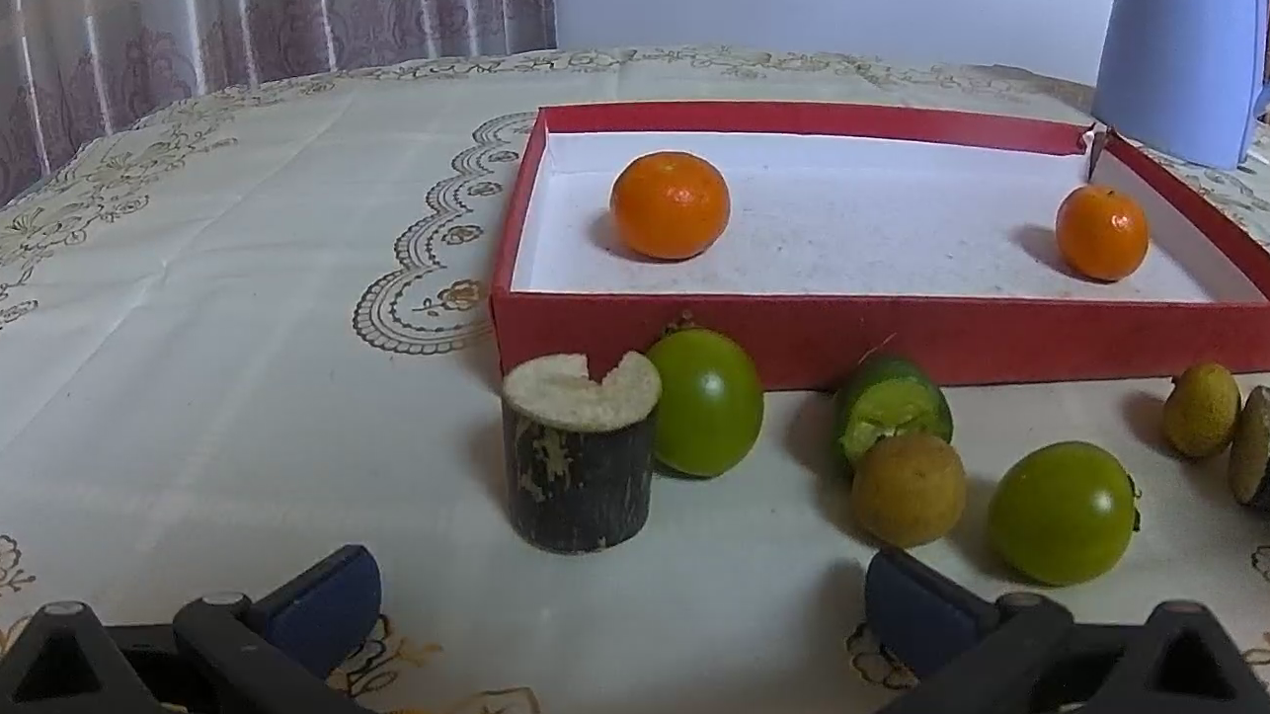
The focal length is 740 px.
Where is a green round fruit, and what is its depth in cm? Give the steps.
Position in the image: (713, 399)
Edge pixels: (700, 327), (713, 476)
Size in the image = √((713 - 700)² + (476 - 327)²) = 150 px
Physical size ≈ 3.5 cm
Distance = focal length · physical size / size in the image = 740 · 3.5 / 150 = 17.3 cm
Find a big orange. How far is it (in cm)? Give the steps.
Position in the image: (670, 198)
Edge pixels: (610, 205), (730, 205)
Size in the image = 730 - 610 = 120 px
Physical size ≈ 4.3 cm
Distance = focal length · physical size / size in the image = 740 · 4.3 / 120 = 26.5 cm
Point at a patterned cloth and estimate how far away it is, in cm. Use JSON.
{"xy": [213, 359], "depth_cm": 22.7}
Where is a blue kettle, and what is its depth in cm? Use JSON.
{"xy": [1179, 83], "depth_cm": 41.9}
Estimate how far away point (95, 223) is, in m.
0.344
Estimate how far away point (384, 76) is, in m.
0.575
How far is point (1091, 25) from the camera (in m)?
0.875
